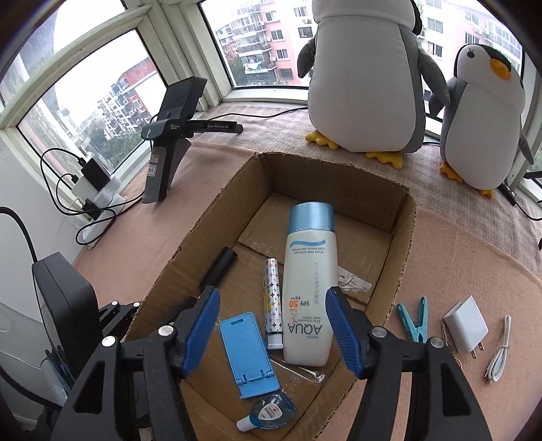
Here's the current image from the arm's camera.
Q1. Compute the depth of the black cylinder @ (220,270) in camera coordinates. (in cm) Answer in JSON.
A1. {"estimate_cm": 21.0}

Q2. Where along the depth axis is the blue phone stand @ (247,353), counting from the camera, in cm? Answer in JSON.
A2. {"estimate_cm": 16.4}

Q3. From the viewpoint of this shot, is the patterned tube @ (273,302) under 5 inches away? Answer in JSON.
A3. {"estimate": false}

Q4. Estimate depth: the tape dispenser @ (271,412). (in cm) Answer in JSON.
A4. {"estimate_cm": 12.2}

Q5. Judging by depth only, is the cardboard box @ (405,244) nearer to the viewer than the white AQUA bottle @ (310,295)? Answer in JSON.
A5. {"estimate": true}

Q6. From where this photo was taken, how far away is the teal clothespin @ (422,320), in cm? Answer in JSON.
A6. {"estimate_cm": 14.1}

